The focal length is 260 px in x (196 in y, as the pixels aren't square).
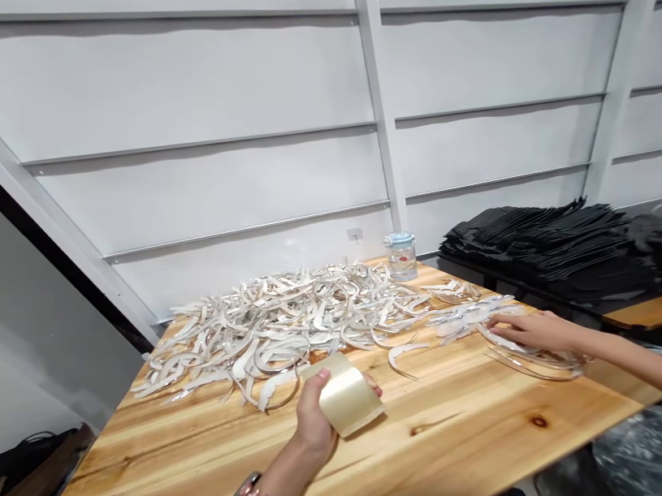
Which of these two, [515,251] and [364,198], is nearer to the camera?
[515,251]

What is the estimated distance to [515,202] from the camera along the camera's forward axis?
1.027 meters

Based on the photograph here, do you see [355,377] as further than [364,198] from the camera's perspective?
No

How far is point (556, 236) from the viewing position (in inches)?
20.92

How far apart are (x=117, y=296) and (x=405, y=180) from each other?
0.949 metres

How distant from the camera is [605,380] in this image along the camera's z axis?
0.953 ft

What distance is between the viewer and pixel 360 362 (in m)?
0.416

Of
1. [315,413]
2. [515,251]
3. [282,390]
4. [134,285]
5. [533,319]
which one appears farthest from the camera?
[134,285]

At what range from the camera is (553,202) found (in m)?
1.061

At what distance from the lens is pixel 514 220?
0.693 meters

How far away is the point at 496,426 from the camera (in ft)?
0.870

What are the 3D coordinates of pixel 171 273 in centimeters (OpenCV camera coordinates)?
(-47.8, 10.8, 80.8)

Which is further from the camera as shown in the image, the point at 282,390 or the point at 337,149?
the point at 337,149

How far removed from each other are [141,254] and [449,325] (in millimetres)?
843

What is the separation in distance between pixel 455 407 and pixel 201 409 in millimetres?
377

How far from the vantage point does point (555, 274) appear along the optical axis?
0.528 m

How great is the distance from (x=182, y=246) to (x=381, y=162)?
698 mm

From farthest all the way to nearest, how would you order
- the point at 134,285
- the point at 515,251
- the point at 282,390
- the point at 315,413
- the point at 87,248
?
the point at 134,285, the point at 87,248, the point at 515,251, the point at 282,390, the point at 315,413

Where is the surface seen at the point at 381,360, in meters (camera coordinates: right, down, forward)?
(0.088, 0.258, 0.412)

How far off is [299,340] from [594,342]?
0.458 metres

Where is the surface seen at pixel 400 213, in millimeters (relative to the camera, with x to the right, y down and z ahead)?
(242, -154, 873)

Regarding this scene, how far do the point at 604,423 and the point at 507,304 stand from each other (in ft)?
0.932

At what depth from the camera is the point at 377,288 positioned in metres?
0.639
